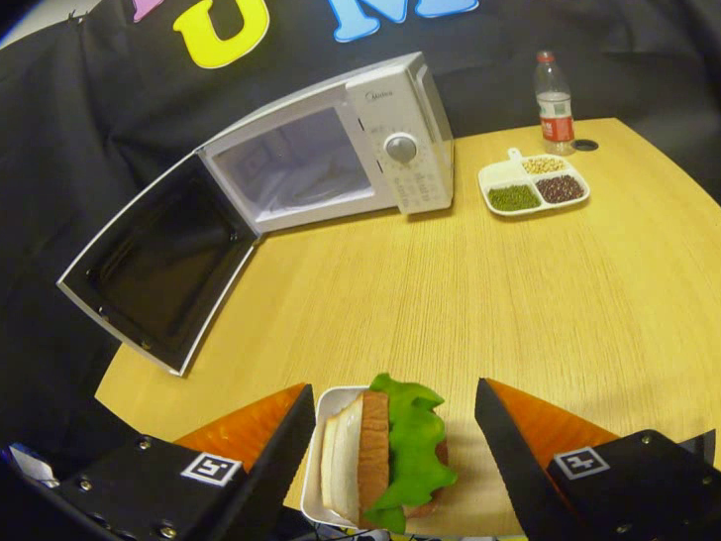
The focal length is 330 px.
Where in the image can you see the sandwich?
(387, 457)

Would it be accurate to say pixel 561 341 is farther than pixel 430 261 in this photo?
No

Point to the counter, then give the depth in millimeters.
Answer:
(546, 309), 276 millimeters

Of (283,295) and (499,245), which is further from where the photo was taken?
(283,295)

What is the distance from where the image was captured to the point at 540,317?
0.273 m

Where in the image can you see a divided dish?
(533, 186)

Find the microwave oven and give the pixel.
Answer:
[348,151]

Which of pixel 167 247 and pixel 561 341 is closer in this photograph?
pixel 561 341

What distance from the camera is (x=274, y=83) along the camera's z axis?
0.644 meters

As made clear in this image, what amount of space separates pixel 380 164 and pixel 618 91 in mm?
644

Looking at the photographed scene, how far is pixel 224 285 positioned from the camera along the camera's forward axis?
0.517m

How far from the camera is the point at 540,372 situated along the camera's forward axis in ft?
0.766

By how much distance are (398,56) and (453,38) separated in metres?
0.135

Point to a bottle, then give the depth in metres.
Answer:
(555,103), 0.386 metres

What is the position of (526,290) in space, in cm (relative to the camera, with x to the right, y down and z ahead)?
(17.5, 2.6, 30.3)

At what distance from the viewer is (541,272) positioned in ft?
1.018

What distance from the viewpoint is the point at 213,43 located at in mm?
555

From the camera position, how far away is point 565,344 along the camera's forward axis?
240 mm

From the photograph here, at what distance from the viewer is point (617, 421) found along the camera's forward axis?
163 millimetres

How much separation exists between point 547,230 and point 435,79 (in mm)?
492

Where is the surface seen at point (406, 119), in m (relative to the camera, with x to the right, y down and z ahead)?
(0.054, -0.215, 0.354)

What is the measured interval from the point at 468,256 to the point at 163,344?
451 millimetres
